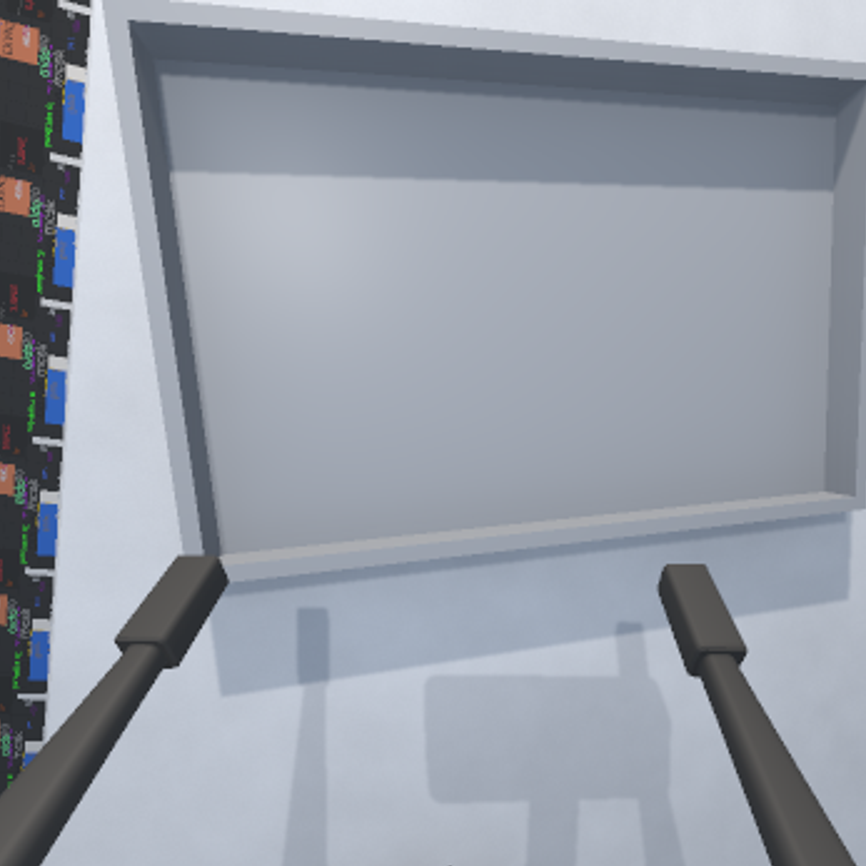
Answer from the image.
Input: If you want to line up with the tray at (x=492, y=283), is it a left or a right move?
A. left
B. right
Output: B
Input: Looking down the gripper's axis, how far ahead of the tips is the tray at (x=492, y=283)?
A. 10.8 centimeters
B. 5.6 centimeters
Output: A
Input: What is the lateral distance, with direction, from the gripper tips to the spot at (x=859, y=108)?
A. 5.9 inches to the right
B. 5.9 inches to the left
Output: A
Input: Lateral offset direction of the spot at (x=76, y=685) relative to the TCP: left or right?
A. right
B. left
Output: B
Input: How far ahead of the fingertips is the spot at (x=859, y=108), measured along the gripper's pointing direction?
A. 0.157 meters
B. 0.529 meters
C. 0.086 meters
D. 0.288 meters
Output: A
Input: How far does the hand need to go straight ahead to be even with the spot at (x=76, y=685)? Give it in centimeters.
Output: 1.9 centimeters
